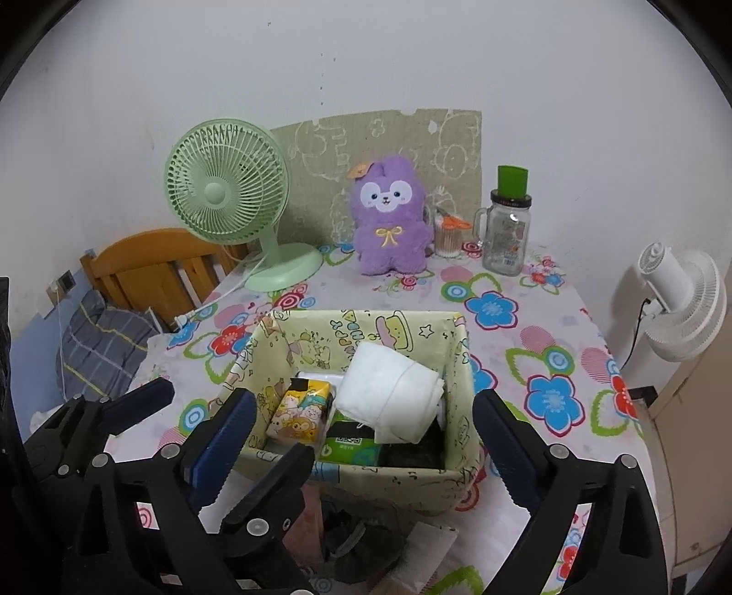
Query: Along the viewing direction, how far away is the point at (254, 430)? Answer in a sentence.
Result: The distance between the lens and the point at (254, 430) is 22.6 centimetres.
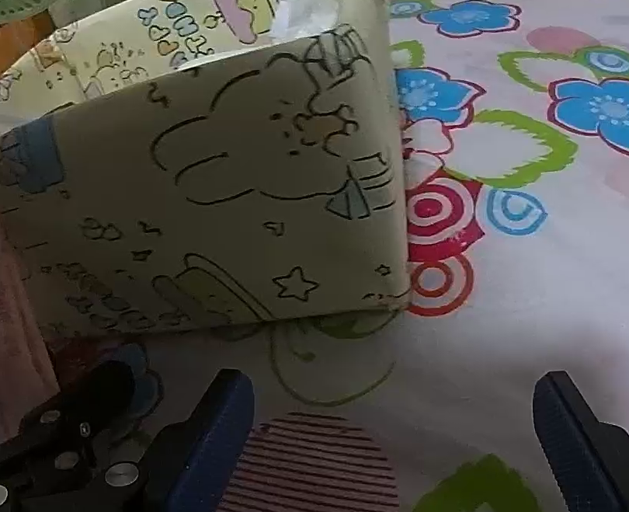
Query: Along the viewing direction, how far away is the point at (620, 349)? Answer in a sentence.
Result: The distance between the lens and the point at (620, 349) is 12.5 centimetres.
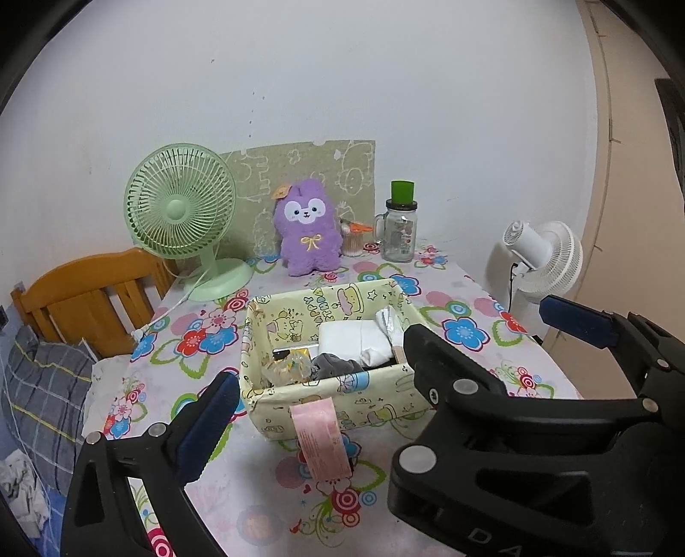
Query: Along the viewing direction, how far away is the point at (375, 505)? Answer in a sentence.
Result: The distance between the lens and the point at (375, 505) is 19.5 centimetres.
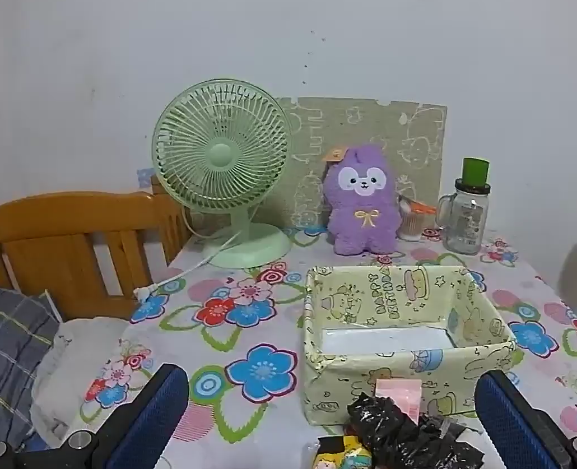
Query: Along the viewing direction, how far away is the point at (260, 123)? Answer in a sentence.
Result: The distance between the lens and the point at (260, 123) is 48.6 centimetres.
